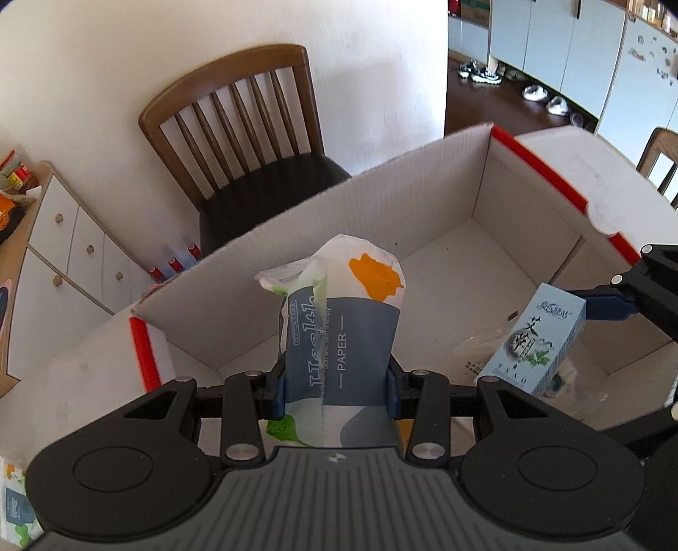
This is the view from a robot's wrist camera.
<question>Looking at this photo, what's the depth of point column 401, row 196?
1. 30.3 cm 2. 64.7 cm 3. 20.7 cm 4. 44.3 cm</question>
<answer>3</answer>
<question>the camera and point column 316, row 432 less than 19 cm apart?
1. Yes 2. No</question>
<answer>1</answer>
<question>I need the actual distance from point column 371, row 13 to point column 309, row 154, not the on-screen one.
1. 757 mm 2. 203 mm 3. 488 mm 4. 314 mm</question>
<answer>3</answer>
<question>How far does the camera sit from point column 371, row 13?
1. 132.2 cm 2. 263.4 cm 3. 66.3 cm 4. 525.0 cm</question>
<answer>3</answer>
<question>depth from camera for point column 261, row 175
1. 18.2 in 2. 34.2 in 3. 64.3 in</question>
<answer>2</answer>
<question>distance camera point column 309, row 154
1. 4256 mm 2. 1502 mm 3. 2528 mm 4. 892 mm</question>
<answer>4</answer>
